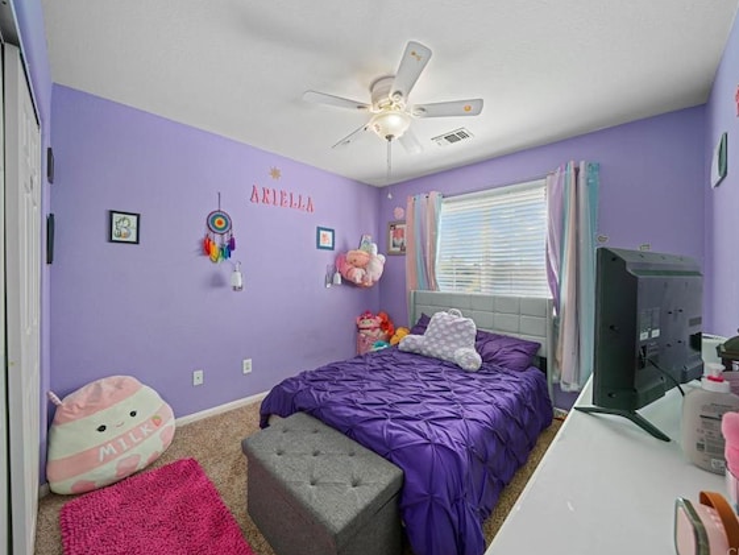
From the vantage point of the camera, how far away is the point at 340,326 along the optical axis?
12.0 feet

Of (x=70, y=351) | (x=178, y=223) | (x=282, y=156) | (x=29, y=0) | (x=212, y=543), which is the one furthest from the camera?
(x=282, y=156)

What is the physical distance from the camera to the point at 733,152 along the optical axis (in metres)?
1.47

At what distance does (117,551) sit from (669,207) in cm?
369

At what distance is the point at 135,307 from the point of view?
218 centimetres

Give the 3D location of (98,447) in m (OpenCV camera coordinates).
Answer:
(-1.54, 0.96, 1.69)

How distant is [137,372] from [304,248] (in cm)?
176

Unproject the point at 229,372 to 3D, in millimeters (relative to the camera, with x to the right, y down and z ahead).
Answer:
(-1237, 837, 2690)

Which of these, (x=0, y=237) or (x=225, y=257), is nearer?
(x=0, y=237)

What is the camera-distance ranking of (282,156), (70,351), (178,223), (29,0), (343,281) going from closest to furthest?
(29,0) → (70,351) → (178,223) → (282,156) → (343,281)

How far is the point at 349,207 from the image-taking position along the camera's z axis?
12.1ft

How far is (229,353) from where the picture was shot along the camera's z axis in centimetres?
269

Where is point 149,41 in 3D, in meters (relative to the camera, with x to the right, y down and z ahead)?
(-1.10, -1.18, 1.52)

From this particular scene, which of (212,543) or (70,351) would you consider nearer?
(212,543)

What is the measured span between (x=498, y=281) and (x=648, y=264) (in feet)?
6.98

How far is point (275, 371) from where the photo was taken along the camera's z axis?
303 cm

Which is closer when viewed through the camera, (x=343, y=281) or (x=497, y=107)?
(x=497, y=107)

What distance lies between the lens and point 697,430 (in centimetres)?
75

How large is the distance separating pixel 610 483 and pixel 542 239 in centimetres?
246

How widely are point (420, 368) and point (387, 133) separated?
1.64 meters

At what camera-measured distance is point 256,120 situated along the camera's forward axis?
2.30m

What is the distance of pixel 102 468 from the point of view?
167cm

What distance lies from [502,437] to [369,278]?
7.15ft
